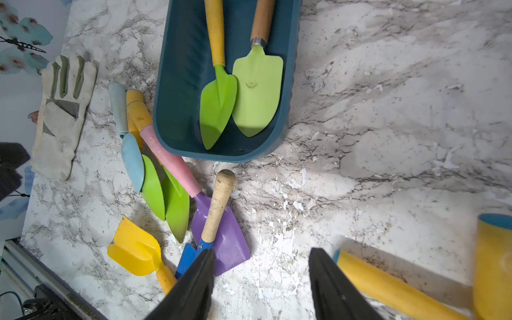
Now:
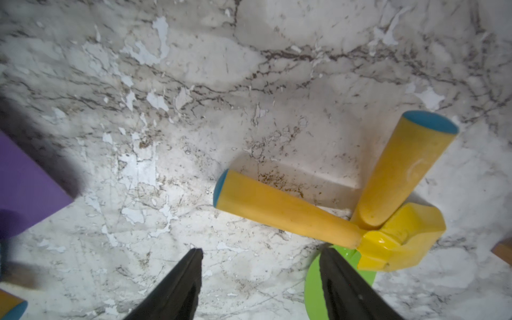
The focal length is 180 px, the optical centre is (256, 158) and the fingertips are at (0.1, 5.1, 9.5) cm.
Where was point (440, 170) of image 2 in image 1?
out of view
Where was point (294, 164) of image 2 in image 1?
[392, 252]
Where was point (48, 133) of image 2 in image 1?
[246, 220]
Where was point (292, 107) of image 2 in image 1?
[382, 209]
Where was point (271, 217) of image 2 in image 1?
[377, 290]
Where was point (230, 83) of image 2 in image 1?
[338, 196]
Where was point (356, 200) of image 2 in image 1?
[471, 297]
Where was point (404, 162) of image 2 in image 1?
[494, 254]
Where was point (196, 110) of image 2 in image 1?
[318, 210]
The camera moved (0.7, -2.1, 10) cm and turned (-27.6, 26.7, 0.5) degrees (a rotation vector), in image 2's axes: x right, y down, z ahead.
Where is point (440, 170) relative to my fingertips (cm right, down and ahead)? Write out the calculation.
In image 1: out of view, so can't triangulate
Estimated depth ≈ 14.5 cm
Right of the camera = (x - centre x) * depth / focal length = (440 - 256) * 14.5 / 180 = 14.8 cm
Down from the camera = (y - centre y) * depth / focal length = (170 - 158) * 14.5 / 180 = 1.0 cm
From the fingertips = (right, down, depth) - fingertips = (14.8, 1.0, 14.5) - (0.1, 5.1, 9.5) = (14.7, -4.1, 5.0) cm
Between the fingers? no
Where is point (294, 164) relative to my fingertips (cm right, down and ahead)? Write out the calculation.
In image 1: (392, 252)
Lens distortion: small, but non-square pixels can throw off triangulation
Estimated depth ≈ 13.1 cm
Right of the camera = (x - centre x) * depth / focal length = (294 - 256) * 13.1 / 180 = 2.8 cm
Down from the camera = (y - centre y) * depth / focal length = (164 - 158) * 13.1 / 180 = 0.4 cm
From the fingertips = (right, down, depth) - fingertips = (2.8, 0.4, 13.1) - (0.1, 5.1, 9.5) = (2.7, -4.7, 3.6) cm
Between the fingers? no
